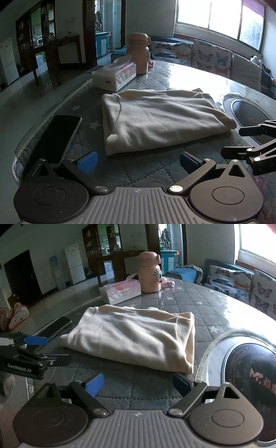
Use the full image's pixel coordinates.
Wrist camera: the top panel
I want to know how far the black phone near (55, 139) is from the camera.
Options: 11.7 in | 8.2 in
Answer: 8.2 in
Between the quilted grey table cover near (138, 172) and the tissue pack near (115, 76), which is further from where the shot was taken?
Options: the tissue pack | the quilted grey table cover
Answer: the tissue pack
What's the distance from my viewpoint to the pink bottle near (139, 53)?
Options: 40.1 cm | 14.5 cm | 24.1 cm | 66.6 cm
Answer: 40.1 cm
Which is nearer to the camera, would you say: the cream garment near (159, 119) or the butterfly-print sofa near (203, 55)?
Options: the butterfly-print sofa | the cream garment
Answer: the cream garment
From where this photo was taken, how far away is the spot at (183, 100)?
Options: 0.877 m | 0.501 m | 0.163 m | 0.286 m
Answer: 0.286 m
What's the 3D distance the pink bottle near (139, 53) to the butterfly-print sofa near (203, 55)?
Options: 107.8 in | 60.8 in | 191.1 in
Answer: 60.8 in
